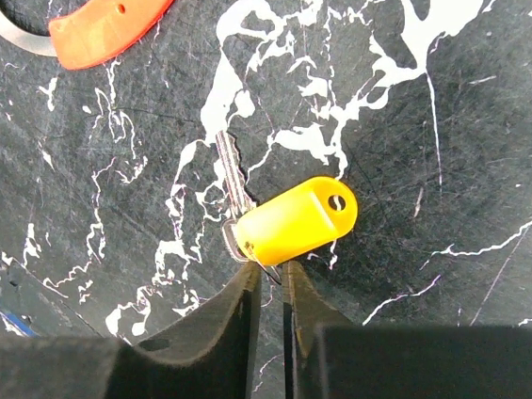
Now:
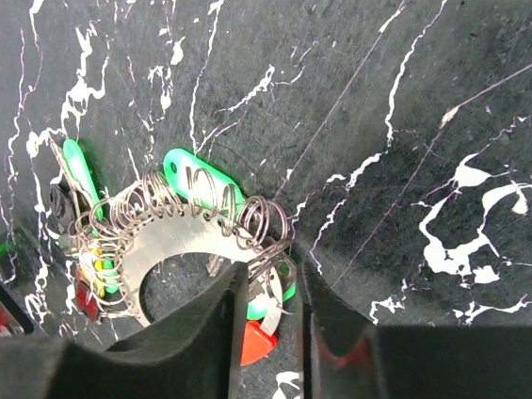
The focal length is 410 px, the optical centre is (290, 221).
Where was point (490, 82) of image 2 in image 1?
out of view
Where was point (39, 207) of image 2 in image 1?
out of view
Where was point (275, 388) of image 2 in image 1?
[216, 57]
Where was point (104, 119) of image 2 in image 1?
out of view
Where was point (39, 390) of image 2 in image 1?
on the gripper
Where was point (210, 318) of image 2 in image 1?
on the gripper
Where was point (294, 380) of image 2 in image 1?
[246, 19]
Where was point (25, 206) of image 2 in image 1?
out of view
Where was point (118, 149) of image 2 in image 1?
out of view
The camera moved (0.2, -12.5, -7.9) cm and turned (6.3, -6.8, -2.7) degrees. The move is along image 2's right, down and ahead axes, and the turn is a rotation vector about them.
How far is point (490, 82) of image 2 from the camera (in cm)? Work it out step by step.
Same point in image 1: out of view, so can't triangulate
Depth by eye ≈ 11.4 cm
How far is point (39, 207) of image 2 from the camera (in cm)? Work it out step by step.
Same point in image 1: out of view, so can't triangulate
Depth by eye ≈ 28.2 cm
